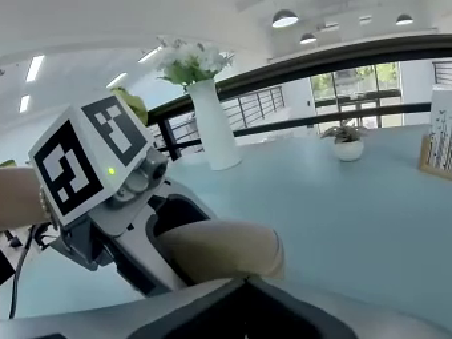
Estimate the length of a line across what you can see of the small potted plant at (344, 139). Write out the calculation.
True size ~ 6.9 cm
Endpoints: (344, 125), (344, 160)
Size in pixels = 160 - 125 = 35 px
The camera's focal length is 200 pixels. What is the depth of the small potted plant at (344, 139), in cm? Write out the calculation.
Distance = focal length * true size / size in pixels = 200 * 6.9 / 35 = 39.4 cm
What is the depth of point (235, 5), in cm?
438.1
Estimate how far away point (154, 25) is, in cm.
279.0
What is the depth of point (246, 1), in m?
4.257
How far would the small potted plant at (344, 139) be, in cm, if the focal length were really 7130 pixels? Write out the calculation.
Distance = focal length * true size / size in pixels = 7130 * 6.9 / 35 = 1405.6 cm
